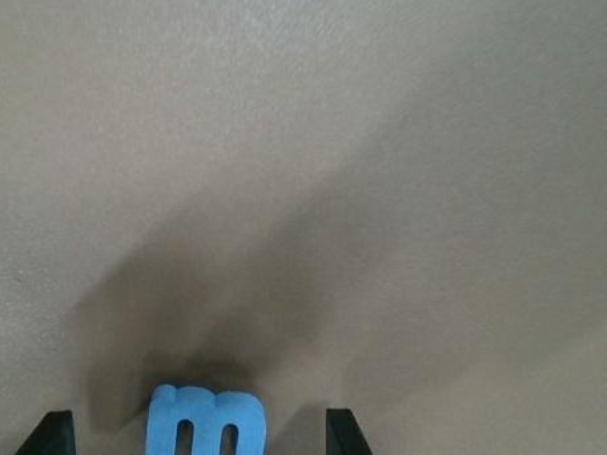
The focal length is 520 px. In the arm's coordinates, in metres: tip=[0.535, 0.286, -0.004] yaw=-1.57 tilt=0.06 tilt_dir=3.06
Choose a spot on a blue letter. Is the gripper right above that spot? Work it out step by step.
Blue letter: pixel (210, 413)
Where the gripper would land: (199, 426)
Gap right in the image: about 0.004 m
Gap up in the image: about 0.009 m
Image right, in the arm's axes = (cos(yaw), sin(yaw)) = (cos(-1.57), sin(-1.57)) = (0.001, -1.000)
Image up, in the arm's axes = (-sin(yaw), cos(yaw)) = (1.000, 0.001)
Move = gap right * image right + gap up * image up = 0.004 * (0.001, -1.000) + 0.009 * (1.000, 0.001) = (0.009, -0.004) m
Target = tip + move = (0.535, 0.286) + (0.009, -0.004) = (0.544, 0.282) m
Length of the move = sqrt(0.009^2 + (-0.004)^2) = 0.010 m
Lined up (within 0.02 m)? 0.010 < 0.02, so yes
